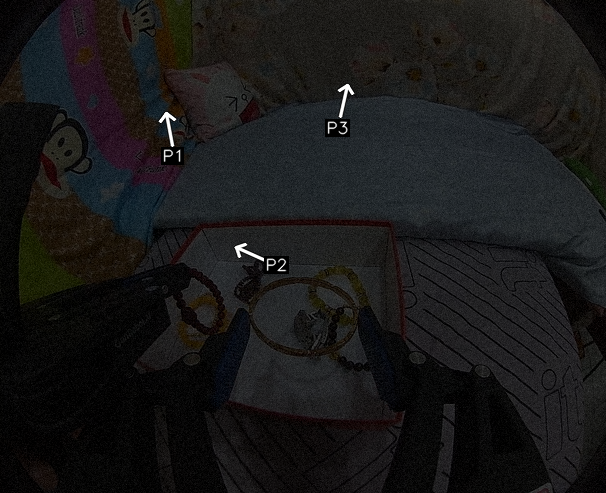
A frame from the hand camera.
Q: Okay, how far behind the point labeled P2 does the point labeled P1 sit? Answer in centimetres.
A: 29.3 centimetres
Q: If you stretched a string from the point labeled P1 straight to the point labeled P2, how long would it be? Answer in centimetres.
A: 66.5 centimetres
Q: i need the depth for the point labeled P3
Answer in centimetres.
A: 77.5 centimetres
